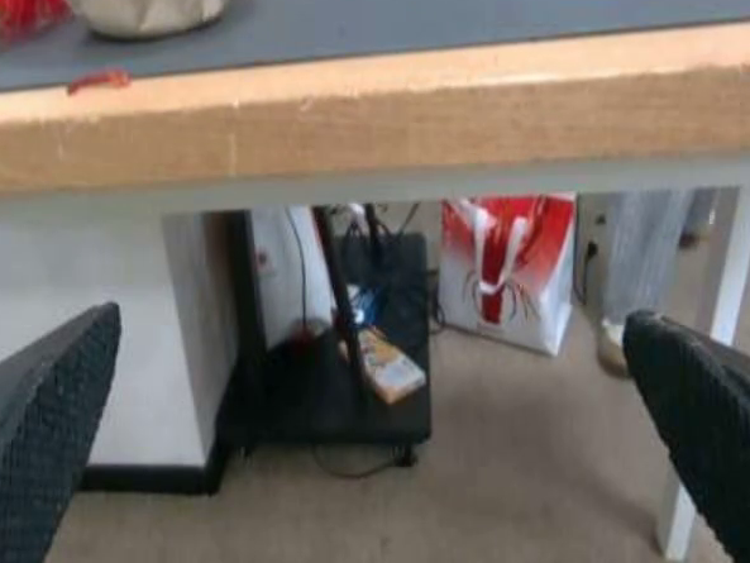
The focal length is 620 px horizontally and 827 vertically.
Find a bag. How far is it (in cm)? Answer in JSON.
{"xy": [506, 246], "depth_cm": 129.9}
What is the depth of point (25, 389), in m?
0.09
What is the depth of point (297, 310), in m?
1.23
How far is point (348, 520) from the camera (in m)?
1.07
